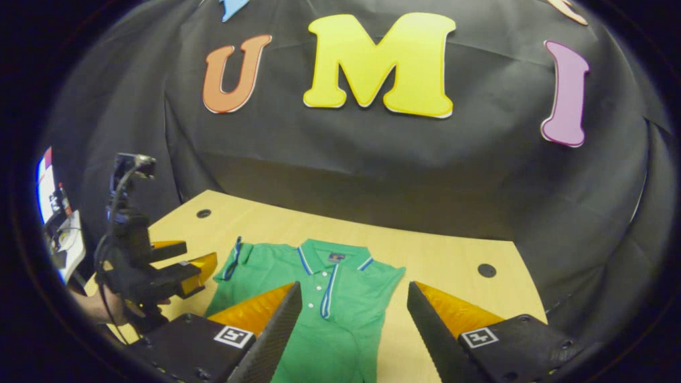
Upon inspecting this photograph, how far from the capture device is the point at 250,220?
594 mm

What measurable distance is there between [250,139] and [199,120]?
0.900ft

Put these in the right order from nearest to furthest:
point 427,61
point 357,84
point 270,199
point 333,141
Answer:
point 427,61 → point 357,84 → point 333,141 → point 270,199

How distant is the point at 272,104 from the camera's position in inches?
20.03

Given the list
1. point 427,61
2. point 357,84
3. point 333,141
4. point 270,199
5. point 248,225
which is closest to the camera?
point 427,61

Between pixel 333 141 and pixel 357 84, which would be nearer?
pixel 357 84

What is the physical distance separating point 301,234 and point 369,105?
0.40 metres

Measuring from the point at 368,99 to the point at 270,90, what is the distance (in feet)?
0.88

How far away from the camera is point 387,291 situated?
37.3 cm

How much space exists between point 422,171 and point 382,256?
24.6 centimetres

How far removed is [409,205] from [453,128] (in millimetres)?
245

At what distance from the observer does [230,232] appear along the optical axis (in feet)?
1.75

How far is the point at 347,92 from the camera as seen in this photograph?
439mm

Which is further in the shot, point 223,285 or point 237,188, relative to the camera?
point 237,188

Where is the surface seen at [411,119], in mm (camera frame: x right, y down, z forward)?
(149, -175, 416)

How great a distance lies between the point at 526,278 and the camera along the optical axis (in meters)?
0.34

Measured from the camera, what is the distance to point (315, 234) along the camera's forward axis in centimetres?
56.1

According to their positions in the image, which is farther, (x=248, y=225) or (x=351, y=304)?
(x=248, y=225)

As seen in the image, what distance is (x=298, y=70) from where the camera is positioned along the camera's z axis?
1.488 ft

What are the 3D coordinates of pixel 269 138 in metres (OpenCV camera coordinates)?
(-0.196, -0.164, 0.551)

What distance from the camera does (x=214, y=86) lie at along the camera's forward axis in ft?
1.76

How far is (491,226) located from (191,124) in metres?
1.07

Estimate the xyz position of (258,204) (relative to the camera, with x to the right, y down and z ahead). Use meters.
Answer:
(-0.278, 0.049, 0.685)
